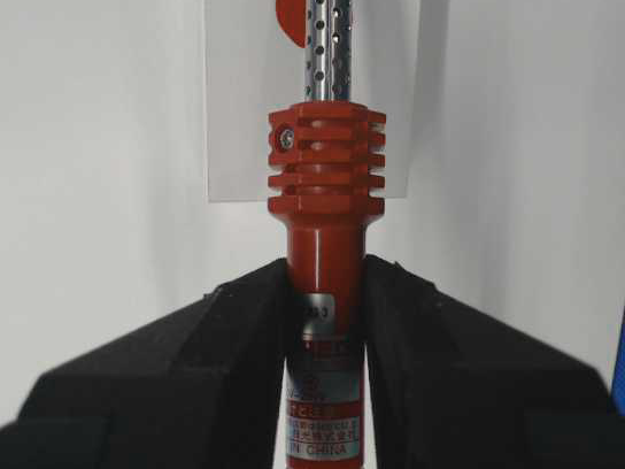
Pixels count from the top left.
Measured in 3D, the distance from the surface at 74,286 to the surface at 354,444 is 122 millimetres.
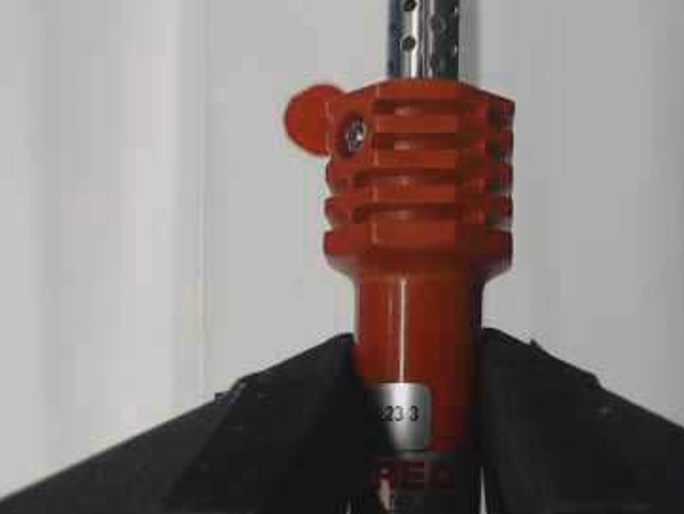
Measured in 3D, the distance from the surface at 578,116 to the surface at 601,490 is 232 millimetres.
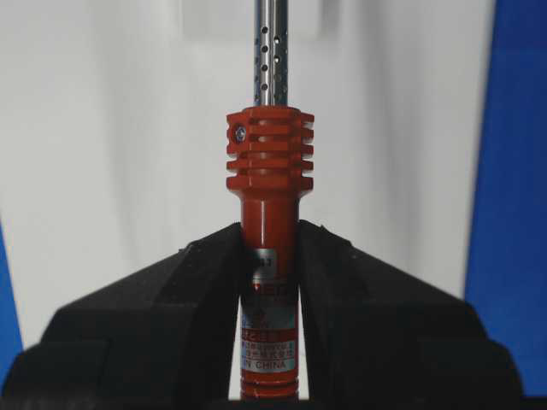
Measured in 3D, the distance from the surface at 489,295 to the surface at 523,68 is 124 millimetres.
